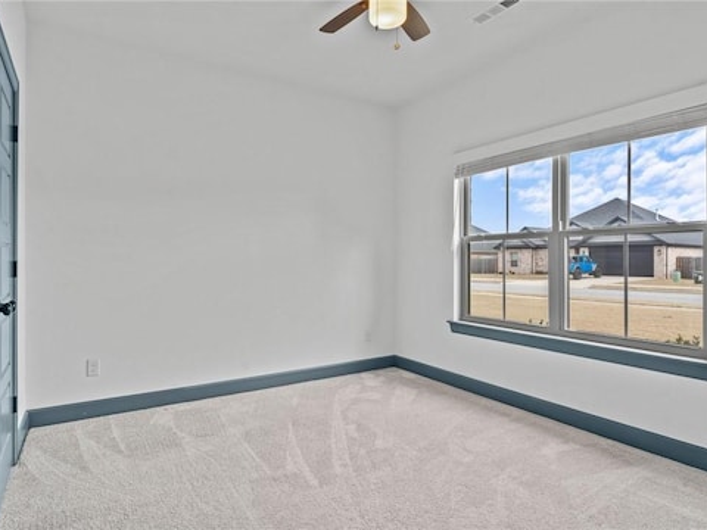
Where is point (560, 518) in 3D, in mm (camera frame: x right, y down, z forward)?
(909, 1119, 2153)

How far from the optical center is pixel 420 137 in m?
4.66

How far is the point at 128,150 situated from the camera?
11.4ft

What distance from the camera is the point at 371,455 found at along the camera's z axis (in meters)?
2.77

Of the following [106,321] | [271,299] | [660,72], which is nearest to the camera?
[660,72]

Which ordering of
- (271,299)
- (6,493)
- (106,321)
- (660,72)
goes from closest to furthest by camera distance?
1. (6,493)
2. (660,72)
3. (106,321)
4. (271,299)

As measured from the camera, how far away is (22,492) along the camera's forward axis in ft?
7.44

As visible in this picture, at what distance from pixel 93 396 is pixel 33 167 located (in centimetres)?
162

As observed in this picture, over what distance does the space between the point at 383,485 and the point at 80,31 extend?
3.47 metres

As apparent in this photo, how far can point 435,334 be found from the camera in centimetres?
449

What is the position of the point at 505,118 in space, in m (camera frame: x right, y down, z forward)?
(1.18, -1.14, 3.78)

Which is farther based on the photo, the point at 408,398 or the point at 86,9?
the point at 408,398

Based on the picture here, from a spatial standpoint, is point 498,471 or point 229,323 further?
point 229,323

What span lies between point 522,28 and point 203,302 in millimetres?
3070

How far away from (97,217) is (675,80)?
3743 millimetres

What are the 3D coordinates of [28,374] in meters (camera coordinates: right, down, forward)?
(-2.16, 0.73, 3.12)

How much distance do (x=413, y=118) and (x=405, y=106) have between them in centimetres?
19

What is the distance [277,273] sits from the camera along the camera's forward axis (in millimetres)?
4208

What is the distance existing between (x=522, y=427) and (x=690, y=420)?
0.93 m

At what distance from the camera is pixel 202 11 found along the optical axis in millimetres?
3025

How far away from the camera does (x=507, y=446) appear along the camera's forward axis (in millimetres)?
2929

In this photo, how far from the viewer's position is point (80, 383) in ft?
10.8

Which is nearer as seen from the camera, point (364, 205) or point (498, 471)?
point (498, 471)
